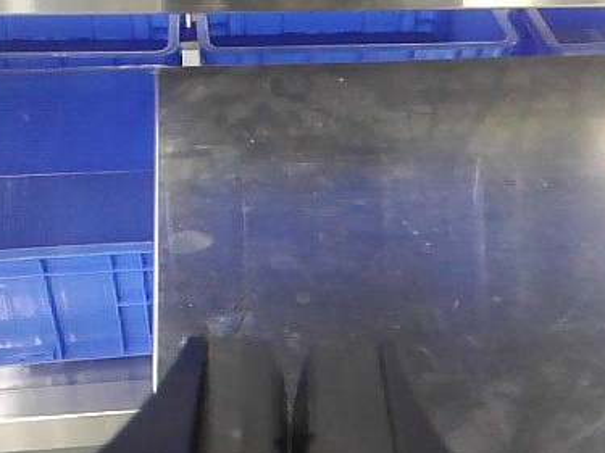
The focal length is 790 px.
Question: Taking 0.17 meters as the threshold, is the spot at (428,318) beyond it from the camera? True or false?
Answer: True

Question: Do you think the spot at (41,234) or the spot at (89,284) is closer to the camera?
Answer: spot at (89,284)

Question: Range to the spot at (308,134) in m? Digits only.
Answer: 0.477

Question: For the log: distance between the spot at (428,318) and the spot at (89,284) in m? Digits only.
Answer: 0.469

